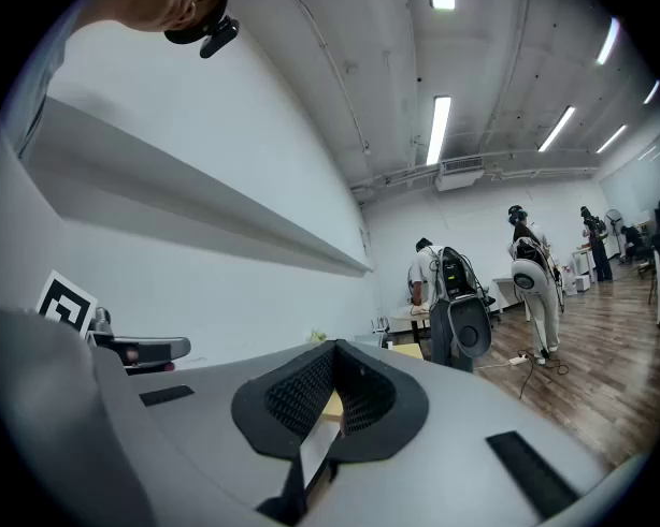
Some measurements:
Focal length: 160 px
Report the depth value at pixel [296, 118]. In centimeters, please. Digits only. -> 106.5
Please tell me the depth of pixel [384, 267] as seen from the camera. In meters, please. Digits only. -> 3.380
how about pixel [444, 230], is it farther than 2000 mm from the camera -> yes
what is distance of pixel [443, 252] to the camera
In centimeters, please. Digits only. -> 112.8
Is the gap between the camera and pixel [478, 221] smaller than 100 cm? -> no
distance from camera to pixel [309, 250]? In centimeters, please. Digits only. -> 116.1
